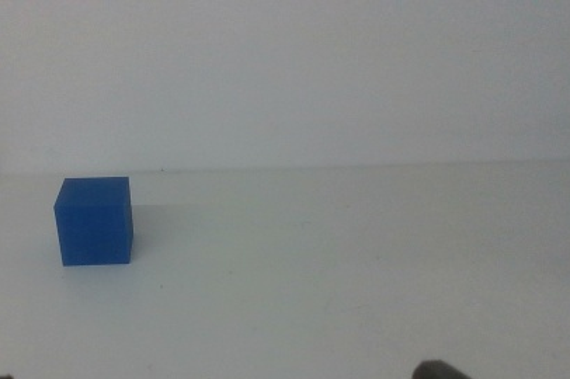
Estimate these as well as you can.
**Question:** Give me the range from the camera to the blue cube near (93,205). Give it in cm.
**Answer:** It's roughly 46.5 cm from the lens.

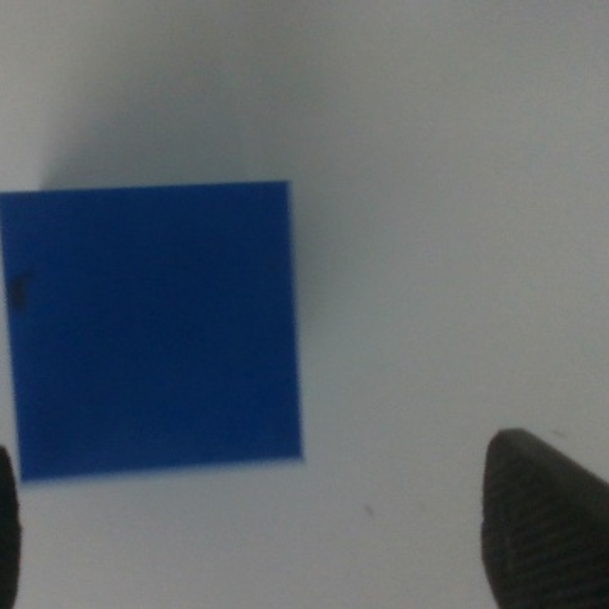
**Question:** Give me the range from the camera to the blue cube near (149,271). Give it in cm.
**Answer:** It's roughly 13.5 cm from the lens.

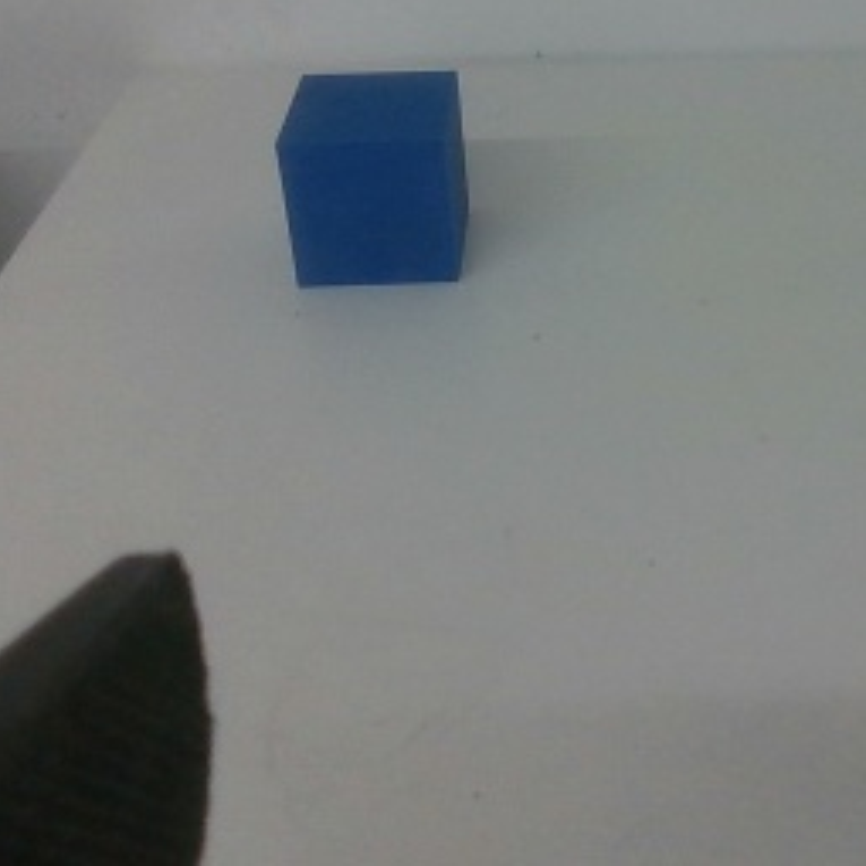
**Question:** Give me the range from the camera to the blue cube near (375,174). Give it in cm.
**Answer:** It's roughly 47.0 cm from the lens.

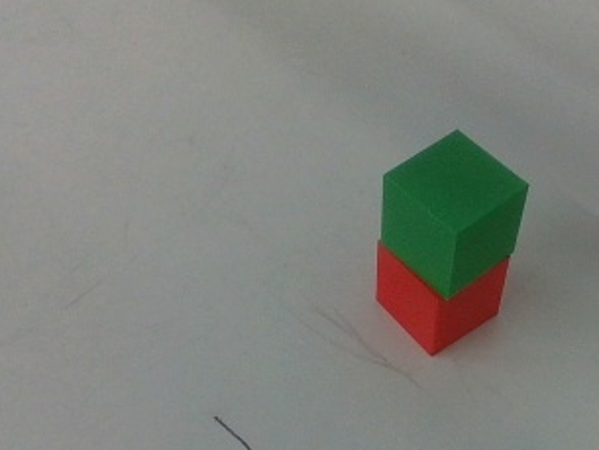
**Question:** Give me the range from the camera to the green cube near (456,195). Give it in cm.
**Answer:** It's roughly 40.9 cm from the lens.

